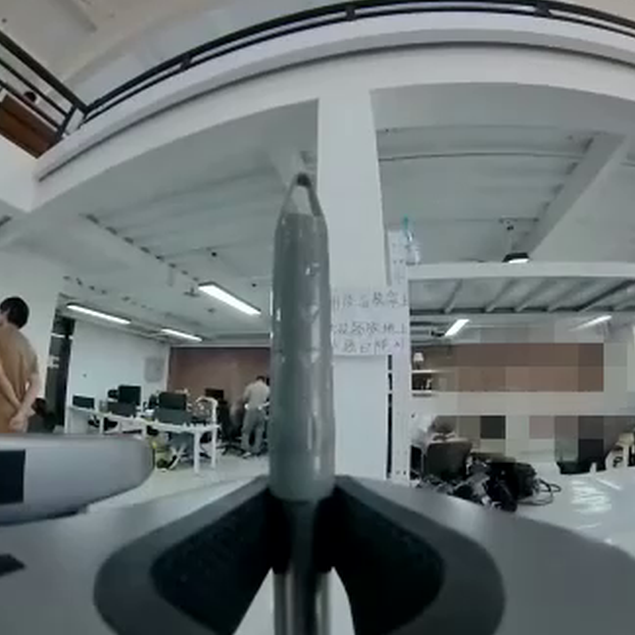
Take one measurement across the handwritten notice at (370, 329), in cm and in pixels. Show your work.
Real size ≈ 18.5 cm
Endpoints: (370, 289), (370, 353)
Apparent size = 353 - 289 = 64 px
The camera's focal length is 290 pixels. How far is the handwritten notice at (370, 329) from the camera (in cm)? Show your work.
Distance = focal length × real size / apparent size = 290 × 18.5 / 64 = 83.8 cm
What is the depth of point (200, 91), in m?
1.220
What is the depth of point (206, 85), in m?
1.186
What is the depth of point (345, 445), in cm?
76.4
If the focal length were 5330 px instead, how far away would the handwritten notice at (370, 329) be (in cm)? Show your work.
Distance = focal length × real size / apparent size = 5330 × 18.5 / 64 = 1540.7 cm
